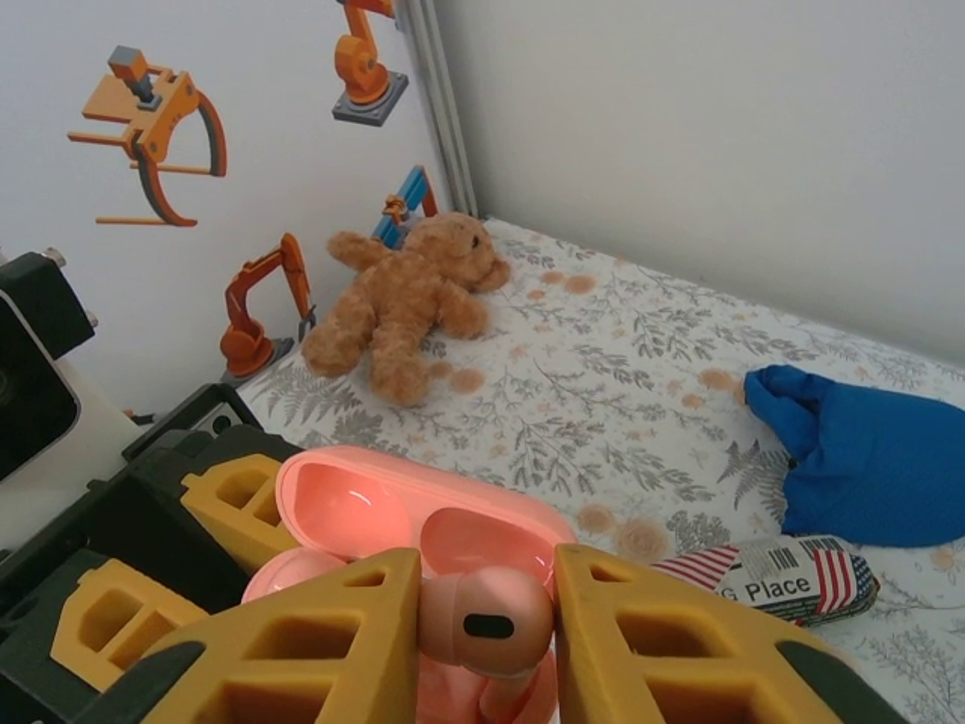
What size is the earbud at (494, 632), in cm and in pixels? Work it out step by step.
Real size: about 1.9 cm
Opposite edges: (441, 576), (533, 673)
Size in pixels = sqrt((533 - 441)^2 + (673 - 576)^2) = 134 px
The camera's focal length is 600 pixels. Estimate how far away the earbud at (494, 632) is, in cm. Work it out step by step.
Depth = focal length * real size / size in pixels = 600 * 1.9 / 134 = 8.5 cm
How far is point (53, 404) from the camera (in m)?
0.13
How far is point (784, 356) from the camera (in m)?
0.60
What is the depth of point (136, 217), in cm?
64.5
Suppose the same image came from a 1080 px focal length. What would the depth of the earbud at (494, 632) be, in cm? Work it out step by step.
Depth = focal length * real size / size in pixels = 1080 * 1.9 / 134 = 15.3 cm
